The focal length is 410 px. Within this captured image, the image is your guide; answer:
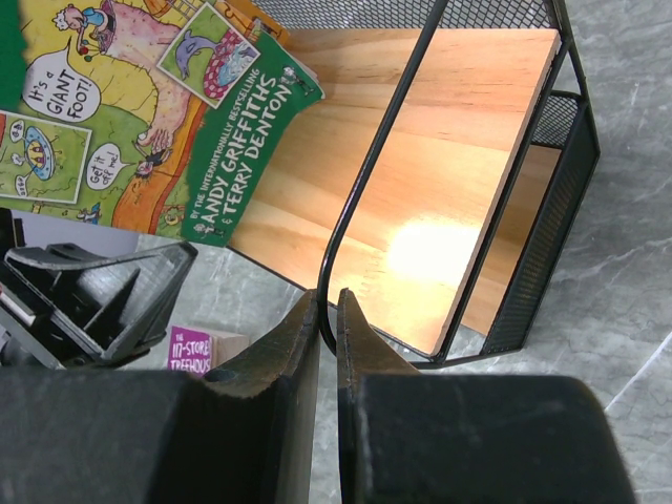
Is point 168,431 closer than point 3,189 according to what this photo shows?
Yes

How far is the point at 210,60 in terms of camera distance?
0.207m

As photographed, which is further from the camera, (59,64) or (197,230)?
(197,230)

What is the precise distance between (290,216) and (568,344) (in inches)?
8.75

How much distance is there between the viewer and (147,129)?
0.687ft

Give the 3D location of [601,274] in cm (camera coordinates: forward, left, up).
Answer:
(29.4, -18.5, -1.8)

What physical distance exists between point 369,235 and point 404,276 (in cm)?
3.0

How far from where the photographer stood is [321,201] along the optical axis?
0.235m

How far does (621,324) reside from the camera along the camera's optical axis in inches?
11.15

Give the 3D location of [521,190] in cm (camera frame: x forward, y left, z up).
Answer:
(31.8, -13.7, 4.6)

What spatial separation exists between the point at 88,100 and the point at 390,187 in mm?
147

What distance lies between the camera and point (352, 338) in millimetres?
96

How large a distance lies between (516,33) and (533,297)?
0.583ft

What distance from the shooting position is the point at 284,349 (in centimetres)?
9.0

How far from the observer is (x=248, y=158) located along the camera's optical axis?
25.5 cm

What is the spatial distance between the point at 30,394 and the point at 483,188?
6.91 inches

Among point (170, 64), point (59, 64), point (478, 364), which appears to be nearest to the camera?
point (59, 64)

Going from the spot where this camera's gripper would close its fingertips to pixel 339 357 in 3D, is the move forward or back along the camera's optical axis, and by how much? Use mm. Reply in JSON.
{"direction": "back", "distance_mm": 61}

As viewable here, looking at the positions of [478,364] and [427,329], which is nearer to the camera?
[427,329]

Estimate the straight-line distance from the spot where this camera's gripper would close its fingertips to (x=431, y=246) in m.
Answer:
0.065

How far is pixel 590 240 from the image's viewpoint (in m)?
0.301

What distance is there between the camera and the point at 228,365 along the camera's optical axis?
0.083 meters

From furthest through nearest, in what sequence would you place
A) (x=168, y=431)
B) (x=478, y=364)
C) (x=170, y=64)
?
(x=478, y=364) → (x=170, y=64) → (x=168, y=431)

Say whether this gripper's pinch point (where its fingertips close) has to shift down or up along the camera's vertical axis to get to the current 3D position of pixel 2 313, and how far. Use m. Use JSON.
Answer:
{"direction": "down", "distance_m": 0.021}

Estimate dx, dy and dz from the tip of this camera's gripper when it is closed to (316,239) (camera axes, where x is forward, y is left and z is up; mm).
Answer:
(84, 10, 24)

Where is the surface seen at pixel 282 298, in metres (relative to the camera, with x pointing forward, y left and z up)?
(0.470, 0.069, -0.056)

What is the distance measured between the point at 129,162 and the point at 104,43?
57 millimetres
